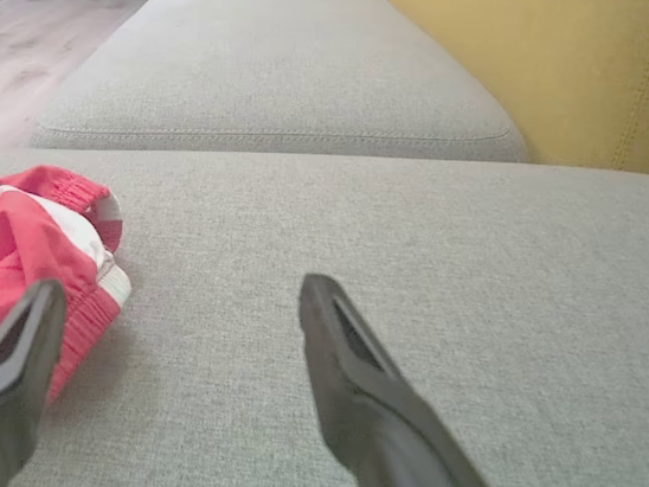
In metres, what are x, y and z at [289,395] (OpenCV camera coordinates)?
(-0.014, 0.058, 0.227)

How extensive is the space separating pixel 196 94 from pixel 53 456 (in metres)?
0.512

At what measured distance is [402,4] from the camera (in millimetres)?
1403

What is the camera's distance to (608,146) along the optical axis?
63.7 centimetres

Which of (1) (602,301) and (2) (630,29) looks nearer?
(1) (602,301)

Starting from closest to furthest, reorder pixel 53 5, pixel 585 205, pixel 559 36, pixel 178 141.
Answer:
pixel 585 205
pixel 178 141
pixel 559 36
pixel 53 5

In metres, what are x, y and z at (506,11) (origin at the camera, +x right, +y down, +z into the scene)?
(0.227, -0.299, 0.830)

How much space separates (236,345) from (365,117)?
0.432m

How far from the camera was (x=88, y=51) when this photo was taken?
220.8 cm

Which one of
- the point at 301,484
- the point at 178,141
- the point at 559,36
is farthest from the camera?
the point at 559,36

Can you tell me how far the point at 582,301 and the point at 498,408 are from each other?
9.5cm

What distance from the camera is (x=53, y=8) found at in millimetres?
3043

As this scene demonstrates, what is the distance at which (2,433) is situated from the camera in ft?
0.238

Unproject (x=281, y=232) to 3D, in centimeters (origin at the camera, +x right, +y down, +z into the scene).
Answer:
(-2.4, -0.6, 32.7)

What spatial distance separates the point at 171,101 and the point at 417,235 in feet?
1.250

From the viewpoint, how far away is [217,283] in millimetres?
279

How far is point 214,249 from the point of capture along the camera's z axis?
30.3 centimetres

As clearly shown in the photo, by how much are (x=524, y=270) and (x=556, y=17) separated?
1.569 ft

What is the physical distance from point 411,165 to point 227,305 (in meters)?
0.236

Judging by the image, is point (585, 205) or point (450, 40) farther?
point (450, 40)

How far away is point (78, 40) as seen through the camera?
2.385 meters

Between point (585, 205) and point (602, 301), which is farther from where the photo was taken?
point (585, 205)

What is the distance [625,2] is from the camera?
23.52 inches
